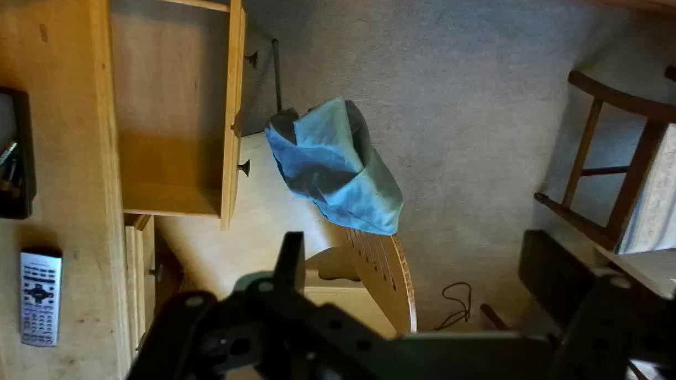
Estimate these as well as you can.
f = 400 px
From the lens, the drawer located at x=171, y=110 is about 69.6 cm away.
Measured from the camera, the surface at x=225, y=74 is 68.7 cm away.
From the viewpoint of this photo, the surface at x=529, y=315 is 190.8 cm away.
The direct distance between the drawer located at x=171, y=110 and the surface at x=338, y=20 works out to 72.8 cm.
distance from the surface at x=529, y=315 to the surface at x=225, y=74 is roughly 182.1 cm
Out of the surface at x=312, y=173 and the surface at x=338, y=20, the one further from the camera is the surface at x=338, y=20.
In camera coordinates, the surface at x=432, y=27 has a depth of 129.8 cm.
